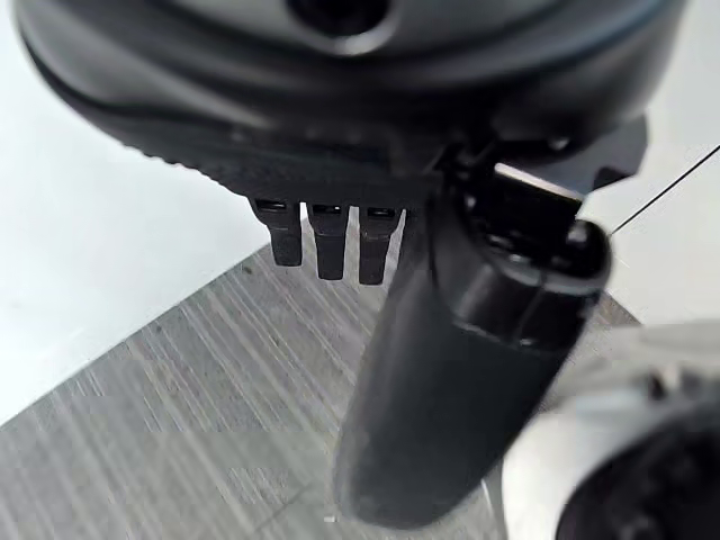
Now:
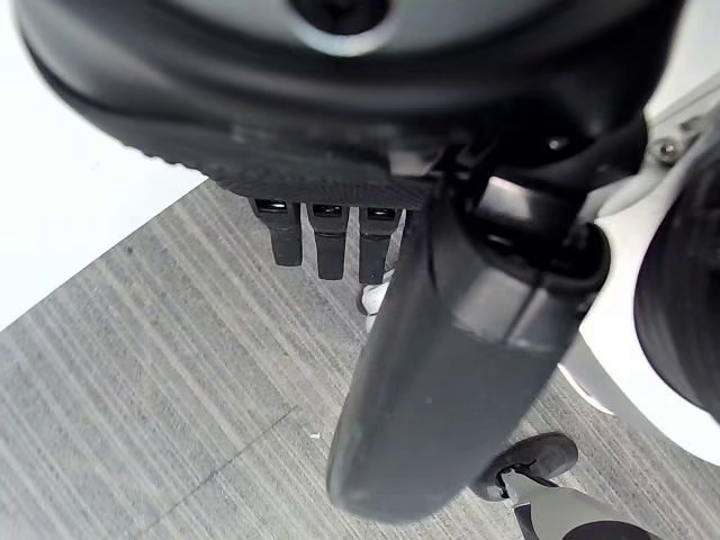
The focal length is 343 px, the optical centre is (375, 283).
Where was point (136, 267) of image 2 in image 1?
[164, 340]
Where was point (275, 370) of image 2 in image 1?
[289, 444]
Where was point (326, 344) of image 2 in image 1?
[342, 415]
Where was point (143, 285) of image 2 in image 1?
[168, 357]
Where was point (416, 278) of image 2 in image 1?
on the gripper
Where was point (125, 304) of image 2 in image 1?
[149, 376]
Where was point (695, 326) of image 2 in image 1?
moved
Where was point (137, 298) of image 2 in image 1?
[161, 370]
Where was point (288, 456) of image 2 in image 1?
out of view
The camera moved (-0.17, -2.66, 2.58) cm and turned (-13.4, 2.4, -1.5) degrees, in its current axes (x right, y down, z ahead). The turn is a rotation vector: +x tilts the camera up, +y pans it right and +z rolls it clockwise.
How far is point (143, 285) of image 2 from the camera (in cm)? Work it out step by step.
Same point in image 1: (168, 357)
Lens distortion: small
Without the rotation = (168, 357) rotated by (13.4, -2.4, 1.5) degrees = (152, 271)
Disparity in y = 271 - 285 = -14 px
Pixels from centre = 271 - 283 = -12 px
Depth = (focal length × move down - pixels from centre × move ahead) / disparity = (343 × (-2.66) - (-12) × 2.58) / (-14) = (-912.38 - (-30.96)) / (-14) = -881.42 / (-14) = 63.0 cm
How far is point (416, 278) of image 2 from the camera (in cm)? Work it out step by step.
Same point in image 1: it moves with the camera, so can't triangulate
Depth ≈ 6.1 cm
